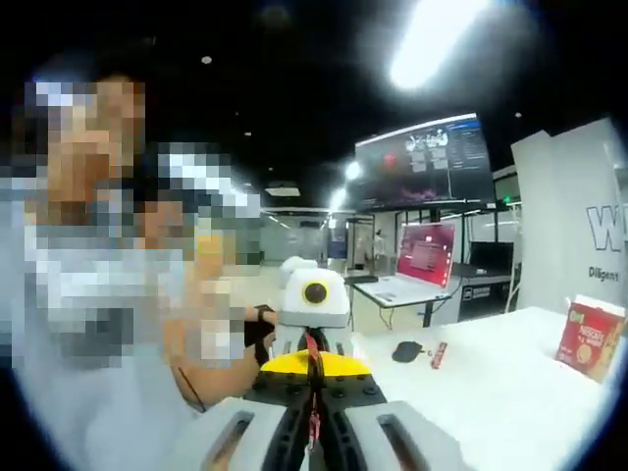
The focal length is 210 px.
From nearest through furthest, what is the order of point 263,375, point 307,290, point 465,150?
point 263,375 → point 307,290 → point 465,150

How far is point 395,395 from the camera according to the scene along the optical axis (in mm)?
308

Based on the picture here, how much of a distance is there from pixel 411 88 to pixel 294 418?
2613 millimetres

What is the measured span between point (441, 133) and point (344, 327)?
748mm

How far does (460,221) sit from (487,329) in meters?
4.17

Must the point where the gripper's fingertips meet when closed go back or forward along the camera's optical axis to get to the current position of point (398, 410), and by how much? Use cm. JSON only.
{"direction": "back", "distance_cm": 7.9}

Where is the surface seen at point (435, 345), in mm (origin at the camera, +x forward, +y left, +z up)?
(490, -348, -266)

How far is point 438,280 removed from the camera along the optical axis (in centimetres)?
62.7

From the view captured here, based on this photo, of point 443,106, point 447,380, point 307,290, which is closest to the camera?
point 307,290

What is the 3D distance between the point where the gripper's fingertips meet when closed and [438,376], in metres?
0.41

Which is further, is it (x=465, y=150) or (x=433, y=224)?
(x=433, y=224)

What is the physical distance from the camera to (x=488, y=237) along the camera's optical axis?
9.556ft

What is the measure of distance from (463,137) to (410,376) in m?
0.75

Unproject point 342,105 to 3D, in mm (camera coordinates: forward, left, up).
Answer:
(2079, -339, 1862)

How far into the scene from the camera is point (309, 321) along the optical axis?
8.75 inches

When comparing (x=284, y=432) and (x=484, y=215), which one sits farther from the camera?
(x=484, y=215)

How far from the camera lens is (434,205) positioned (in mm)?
639

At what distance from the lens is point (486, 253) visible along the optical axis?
8.670 feet

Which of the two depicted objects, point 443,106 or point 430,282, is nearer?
point 430,282

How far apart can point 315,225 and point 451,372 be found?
4253 mm

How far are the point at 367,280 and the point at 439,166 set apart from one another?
534 millimetres

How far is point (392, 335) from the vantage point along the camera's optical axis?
59.3cm

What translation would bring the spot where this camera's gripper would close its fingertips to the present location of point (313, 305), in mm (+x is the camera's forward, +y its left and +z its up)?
(94, 14, 0)

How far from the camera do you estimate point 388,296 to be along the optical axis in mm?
616

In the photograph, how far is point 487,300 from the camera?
71.15 inches

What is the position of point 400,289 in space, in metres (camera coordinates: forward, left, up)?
(0.687, -0.302, -0.125)

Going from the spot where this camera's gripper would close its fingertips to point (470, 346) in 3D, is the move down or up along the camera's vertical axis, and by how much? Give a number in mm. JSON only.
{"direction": "down", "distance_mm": 216}
